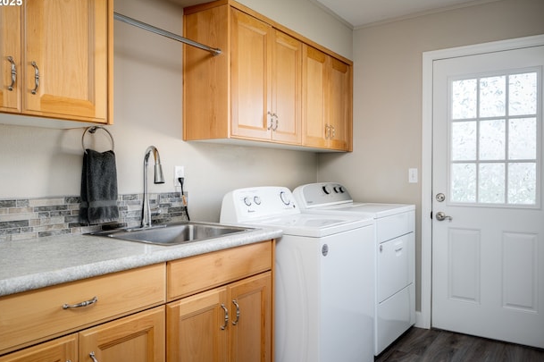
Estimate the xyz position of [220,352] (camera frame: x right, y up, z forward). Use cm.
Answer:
(-22, -71, 178)

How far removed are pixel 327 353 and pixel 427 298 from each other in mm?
1486

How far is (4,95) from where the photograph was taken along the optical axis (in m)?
1.36

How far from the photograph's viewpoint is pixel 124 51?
6.97 ft

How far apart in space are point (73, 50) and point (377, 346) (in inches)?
92.3

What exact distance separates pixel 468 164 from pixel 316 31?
146 cm

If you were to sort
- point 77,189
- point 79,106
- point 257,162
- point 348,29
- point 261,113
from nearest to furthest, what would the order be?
1. point 79,106
2. point 77,189
3. point 261,113
4. point 257,162
5. point 348,29

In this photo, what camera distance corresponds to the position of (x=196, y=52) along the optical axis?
7.86ft

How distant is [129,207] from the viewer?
2132mm

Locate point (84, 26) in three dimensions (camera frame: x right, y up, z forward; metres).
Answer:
(-0.69, 0.57, 1.59)

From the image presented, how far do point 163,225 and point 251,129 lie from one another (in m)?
0.73

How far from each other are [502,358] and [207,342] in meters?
2.08

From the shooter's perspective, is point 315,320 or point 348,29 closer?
point 315,320

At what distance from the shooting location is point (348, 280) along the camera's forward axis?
7.67 feet

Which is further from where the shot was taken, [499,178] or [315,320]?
[499,178]

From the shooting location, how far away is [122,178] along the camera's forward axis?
2117mm

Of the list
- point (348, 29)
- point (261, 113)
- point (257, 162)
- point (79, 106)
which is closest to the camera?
point (79, 106)

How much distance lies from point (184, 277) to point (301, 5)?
2.09m

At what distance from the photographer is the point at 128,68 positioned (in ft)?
7.04

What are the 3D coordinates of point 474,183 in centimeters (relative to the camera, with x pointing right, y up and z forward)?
(147, -2, 314)

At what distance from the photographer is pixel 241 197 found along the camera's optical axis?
2.49 m

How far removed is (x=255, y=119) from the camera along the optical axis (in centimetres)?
250

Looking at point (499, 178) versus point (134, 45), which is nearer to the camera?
point (134, 45)
